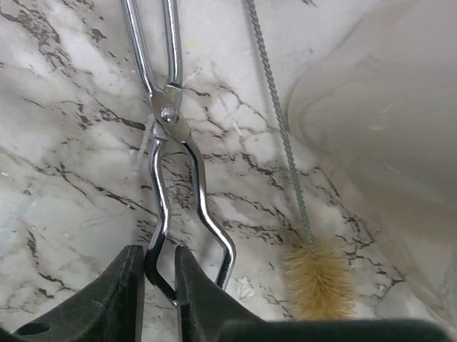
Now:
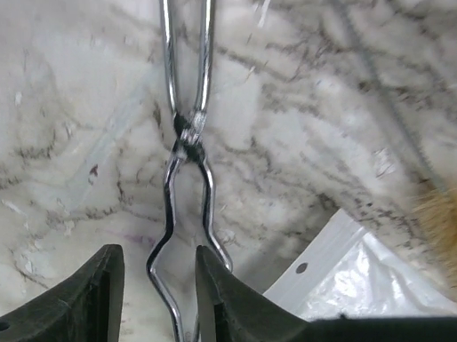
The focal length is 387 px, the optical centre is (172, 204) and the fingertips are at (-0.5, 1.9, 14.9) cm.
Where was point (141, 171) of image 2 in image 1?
[13, 297]
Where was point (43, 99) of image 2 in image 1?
out of view
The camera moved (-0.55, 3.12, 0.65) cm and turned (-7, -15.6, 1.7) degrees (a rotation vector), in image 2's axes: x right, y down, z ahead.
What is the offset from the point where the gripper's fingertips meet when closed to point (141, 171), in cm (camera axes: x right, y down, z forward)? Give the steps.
In image 1: (13, 297)
Lens distortion: small
With the camera's turn undone = (13, 297) rotated by (7, 15.6, -1.7) degrees = (130, 246)
Disparity in y = 246 - 171 = 75 px
Pixels from centre = 246 - 204 = 42 px
Depth = (focal length * move down - pixels from centre * move ahead) / disparity = (387 * 3.12 - 42 * 0.65) / 75 = (1207.44 - 27.3) / 75 = 1180.14 / 75 = 15.7 cm
Right of the camera = (x - centre x) * depth / focal length = (141 - 172) * 15.7 / 387 = -1.3 cm
Down from the camera = (y - centre y) * depth / focal length = (171 - 204) * 15.7 / 387 = -1.3 cm
From the fingertips = (right, down, depth) - fingertips = (-1.3, -1.3, 15.7) - (-0.5, 1.9, 14.9) = (-0.8, -3.2, 0.8) cm
If I closed now, would that point be between the fingertips? no
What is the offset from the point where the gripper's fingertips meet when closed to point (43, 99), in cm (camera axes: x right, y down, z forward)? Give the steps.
In image 1: out of view, so can't triangulate
Estimated depth ~ 14.5 cm
Right of the camera = (x - centre x) * depth / focal length = (43 - 172) * 14.5 / 387 = -4.8 cm
Down from the camera = (y - centre y) * depth / focal length = (99 - 204) * 14.5 / 387 = -3.9 cm
From the fingertips = (right, down, depth) - fingertips = (-4.8, -3.9, 14.5) - (-0.5, 1.9, 14.9) = (-4.3, -5.8, -0.4) cm
If I closed now, would that point be between the fingertips? no
